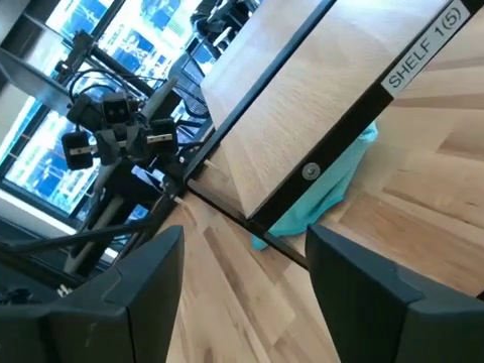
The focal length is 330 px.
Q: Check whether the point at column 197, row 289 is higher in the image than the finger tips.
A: No.
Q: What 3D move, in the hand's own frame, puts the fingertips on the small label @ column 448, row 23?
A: 2.8 inches to the right; 2.7 inches up; 1.3 inches forward.
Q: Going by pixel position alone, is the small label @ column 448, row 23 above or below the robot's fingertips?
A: Above.
